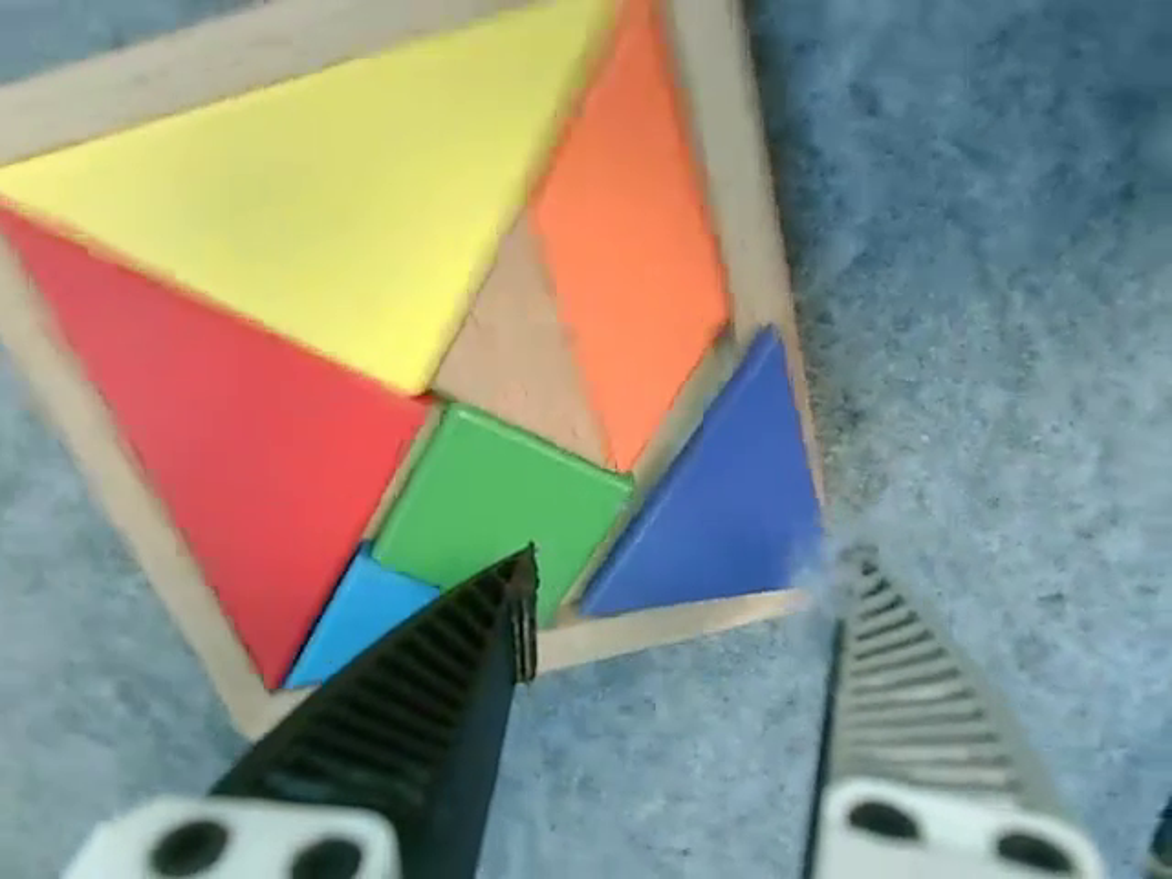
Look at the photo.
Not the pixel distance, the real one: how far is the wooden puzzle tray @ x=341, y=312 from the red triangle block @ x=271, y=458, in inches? 1.2 inches.
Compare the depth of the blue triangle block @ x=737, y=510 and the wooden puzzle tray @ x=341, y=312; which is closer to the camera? The wooden puzzle tray.
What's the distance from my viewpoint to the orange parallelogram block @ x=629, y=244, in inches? 4.9 inches.
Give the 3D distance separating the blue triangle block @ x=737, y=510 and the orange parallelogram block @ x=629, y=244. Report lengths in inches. 2.1 inches.
